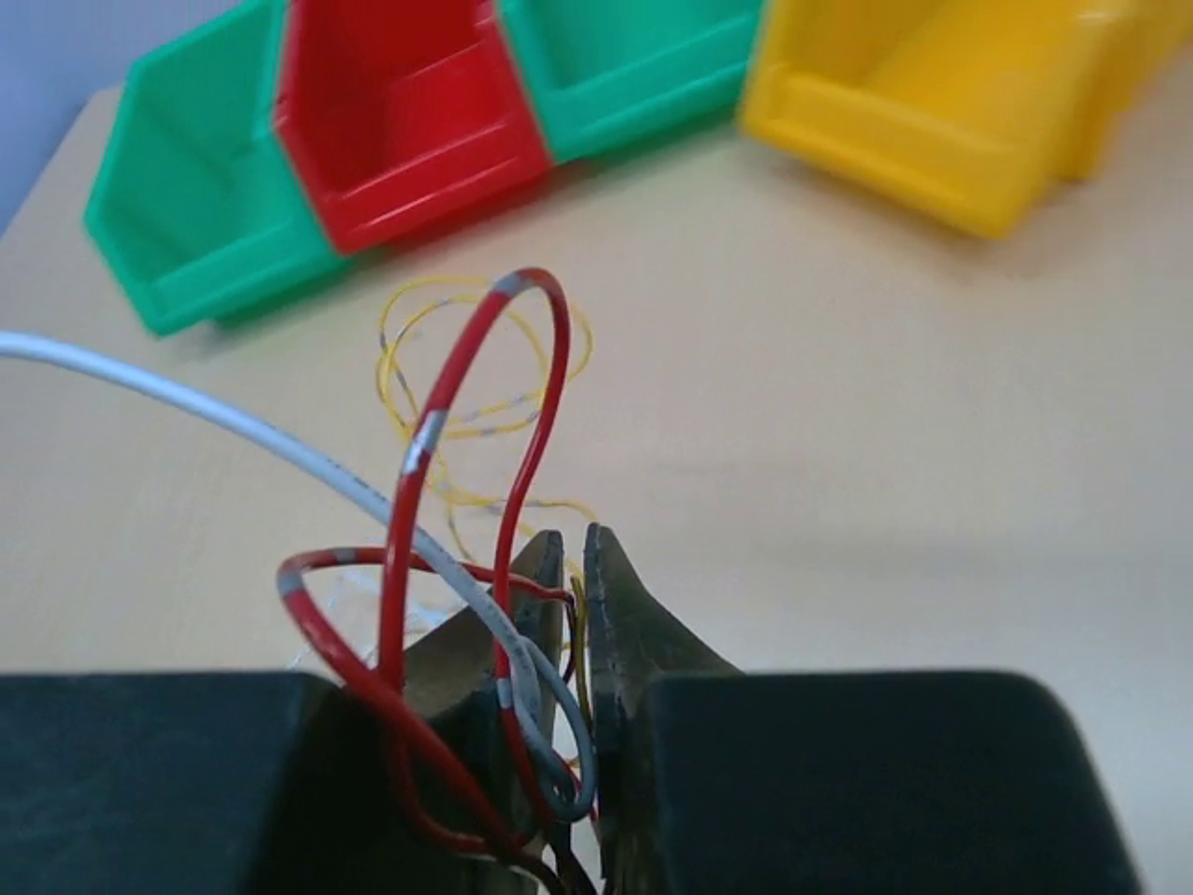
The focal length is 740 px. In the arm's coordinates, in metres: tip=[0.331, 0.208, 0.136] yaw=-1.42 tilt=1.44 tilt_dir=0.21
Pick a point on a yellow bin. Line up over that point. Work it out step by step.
Yellow bin: at (850, 64)
Spot straight below the gripper: (714, 681)
Gap right in the image ~ 0.090 m
Gap up in the image ~ 0.244 m
Image right, in the arm's axes = (cos(yaw), sin(yaw)) = (cos(-1.42), sin(-1.42)) = (0.150, -0.989)
Image up, in the arm's axes = (-sin(yaw), cos(yaw)) = (0.989, 0.150)
Move = gap right * image right + gap up * image up = 0.090 * (0.150, -0.989) + 0.244 * (0.989, 0.150) = (0.255, -0.052) m
New position = tip + move = (0.331, 0.208) + (0.255, -0.052) = (0.586, 0.156) m
Distance to move = sqrt(0.255**2 + (-0.052)**2) = 0.260 m
Already lined up (within 0.02 m)? 0.260 >= 0.02, so no
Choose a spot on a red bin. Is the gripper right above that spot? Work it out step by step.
Red bin: at (407, 129)
Spot straight below the gripper: (714, 681)
Gap right in the image ~ -0.151 m
Gap up in the image ~ 0.335 m
Image right, in the arm's axes = (cos(yaw), sin(yaw)) = (cos(-1.42), sin(-1.42)) = (0.150, -0.989)
Image up, in the arm's axes = (-sin(yaw), cos(yaw)) = (0.989, 0.150)
Move = gap right * image right + gap up * image up = -0.151 * (0.150, -0.989) + 0.335 * (0.989, 0.150) = (0.309, 0.200) m
New position = tip + move = (0.331, 0.208) + (0.309, 0.200) = (0.640, 0.408) m
Distance to move = sqrt(0.309**2 + 0.200**2) = 0.368 m
Lined up (within 0.02 m)? 0.368 >= 0.02, so no
